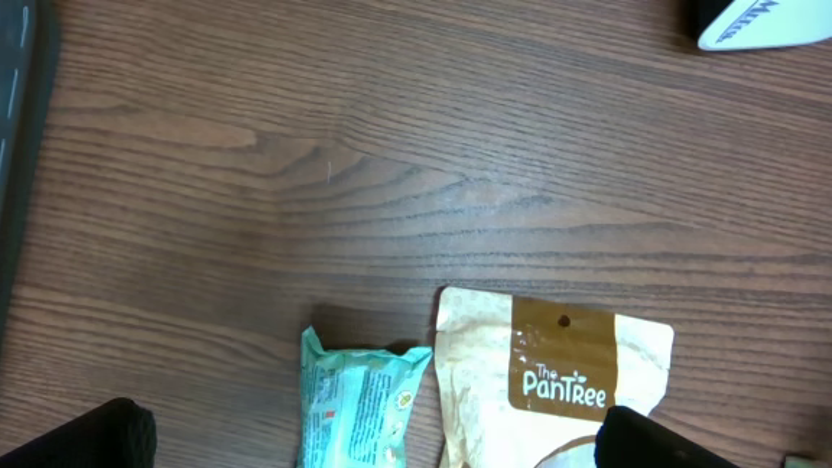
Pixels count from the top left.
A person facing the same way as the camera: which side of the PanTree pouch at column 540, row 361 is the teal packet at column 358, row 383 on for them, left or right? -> left
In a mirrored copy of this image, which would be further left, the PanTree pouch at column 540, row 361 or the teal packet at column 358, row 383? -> the PanTree pouch
